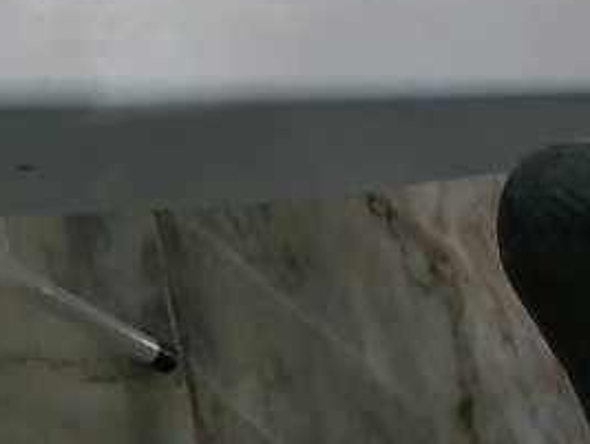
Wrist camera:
> Camera distance of the spot at (328, 334), in cm?
Approx. 107.9 cm
> Camera distance of the spot at (297, 51), in cm?
Approx. 15.1 cm
> Camera distance of the spot at (107, 104), in cm?
Approx. 12.9 cm
> Camera distance of the spot at (295, 120), in cm?
Approx. 15.4 cm
> Camera distance of the spot at (356, 414), in cm?
Approx. 105.7 cm
